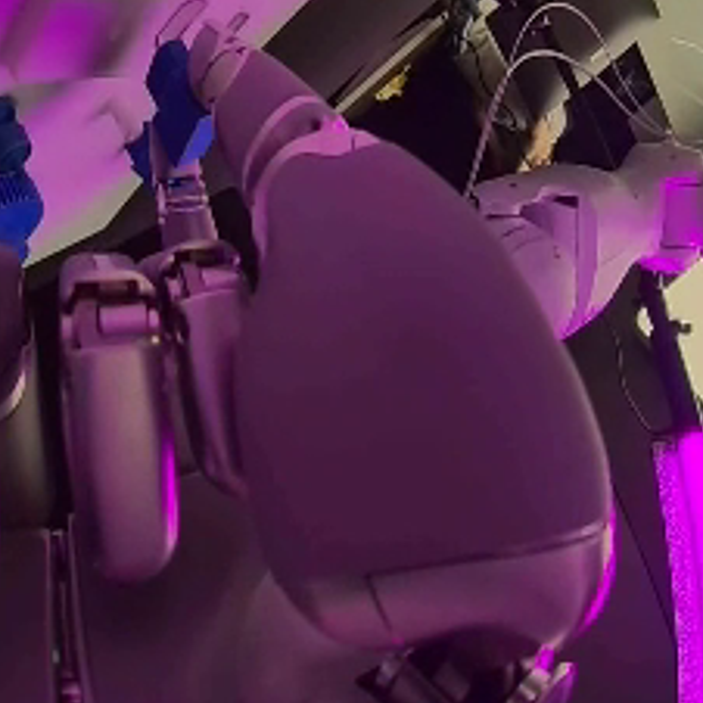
(1) What's the distance to the spot at pixel [29, 60] from the camera position?
[1] 5.8 in
[2] 8.2 in
[3] 4.0 in
[4] 2.8 in
Solution: 4
(2) What's the z-distance of the spot at pixel [13, 206] from the camera?
[1] 2.4 in
[2] 1.2 in
[3] 9.4 in
[4] 4.7 in
Solution: 4
(3) The spot at pixel [94, 135] is how far from the camera?
[1] 20.0 in
[2] 5.9 in
[3] 36.9 in
[4] 10.8 in
Solution: 2
(4) Tell me the distance between the camera and the spot at pixel [7, 160].
[1] 7.5 in
[2] 16.2 in
[3] 3.5 in
[4] 1.6 in
Solution: 3
(5) How much distance separates the camera from the spot at pixel [129, 160]?
[1] 8.1 in
[2] 16.2 in
Solution: 1
(6) How far do you reckon the spot at pixel [29, 60] is from the spot at pixel [178, 17]?
[1] 1.2 in
[2] 6.6 in
[3] 3.8 in
[4] 2.1 in
Solution: 4
